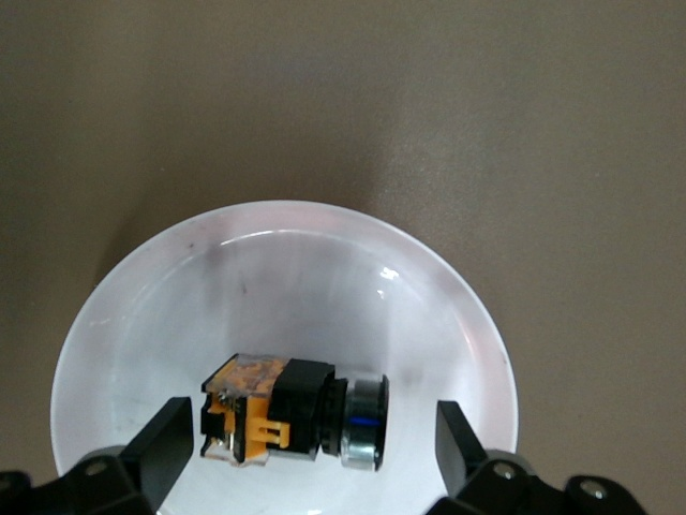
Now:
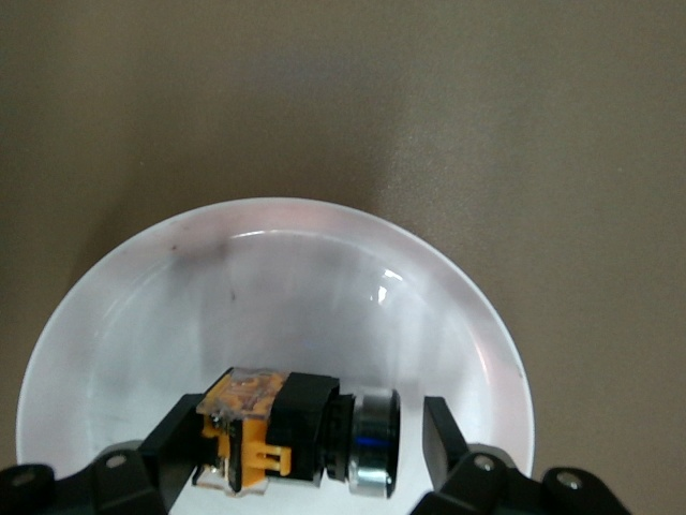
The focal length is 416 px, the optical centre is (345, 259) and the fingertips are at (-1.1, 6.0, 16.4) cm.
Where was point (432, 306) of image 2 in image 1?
[425, 300]
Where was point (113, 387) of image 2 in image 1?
[134, 373]
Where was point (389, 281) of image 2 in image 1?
[386, 277]
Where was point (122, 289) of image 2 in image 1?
[145, 283]
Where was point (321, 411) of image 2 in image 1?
[317, 392]
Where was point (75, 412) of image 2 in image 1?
[101, 396]
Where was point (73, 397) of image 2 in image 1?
[99, 382]
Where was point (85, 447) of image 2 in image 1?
[109, 427]
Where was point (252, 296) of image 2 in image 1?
[261, 290]
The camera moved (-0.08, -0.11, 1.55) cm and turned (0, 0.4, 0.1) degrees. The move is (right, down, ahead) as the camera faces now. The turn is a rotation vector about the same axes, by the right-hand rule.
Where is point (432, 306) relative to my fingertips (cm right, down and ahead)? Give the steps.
In image 1: (425, 300)
Lens distortion: small
With the camera's turn undone = (425, 300) rotated by (0, -0.4, -0.1) degrees = (422, 300)
Disparity in x = 422 - 432 = -10 px
Pixels from centre = 422 - 345 = 77 px
Depth = (focal length * move right - pixels from centre * move ahead) / disparity = (416 * (-0.08) - 77 * 1.55) / (-10) = (-33.28 - 119.35) / (-10) = -152.63 / (-10) = 15.3 cm
Right of the camera = (x - centre x) * depth / focal length = (432 - 345) * 15.3 / 416 = 3.2 cm
Down from the camera = (y - centre y) * depth / focal length = (306 - 259) * 15.3 / 416 = 1.7 cm
From the fingertips = (right, down, depth) - fingertips = (3.2, 1.7, 15.3) - (-1.1, 6.0, 16.4) = (4.3, -4.3, -1.1) cm
Is that point where the fingertips would close? no
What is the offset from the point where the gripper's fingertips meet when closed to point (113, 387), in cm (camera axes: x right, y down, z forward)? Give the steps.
In image 1: (134, 373)
Lens distortion: small
With the camera's turn undone = (134, 373) rotated by (0, -0.4, -0.1) degrees = (131, 374)
Disparity in x = 131 - 113 = 18 px
Pixels from centre = 131 - 345 = -214 px
Depth = (focal length * move right - pixels from centre * move ahead) / disparity = (416 * (-0.08) - (-214) * 1.55) / 18 = (-33.28 - (-331.7)) / 18 = 298.42 / 18 = 16.6 cm
Right of the camera: about -9.4 cm
Down from the camera: about 5.2 cm
From the fingertips = (right, down, depth) - fingertips = (-9.4, 5.2, 16.6) - (-1.1, 6.0, 16.4) = (-8.3, -0.8, 0.2) cm
Is that point where the fingertips would close? no
